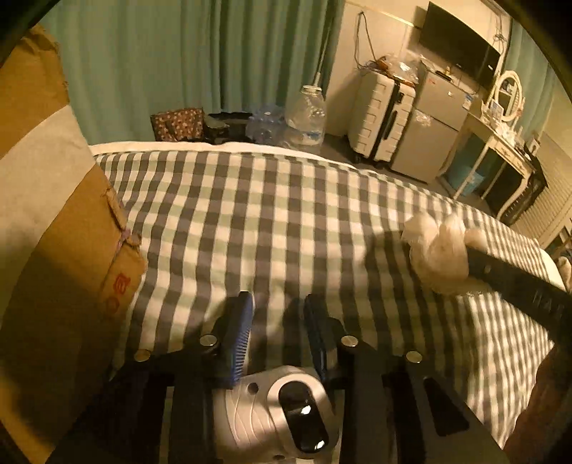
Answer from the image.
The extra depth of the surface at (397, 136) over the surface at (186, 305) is 102.4 centimetres.
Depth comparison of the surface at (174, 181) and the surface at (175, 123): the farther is the surface at (175, 123).
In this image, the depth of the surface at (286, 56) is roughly 117.3 centimetres.
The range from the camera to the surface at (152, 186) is 13.9 centimetres.
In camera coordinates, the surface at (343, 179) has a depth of 15.7 centimetres.
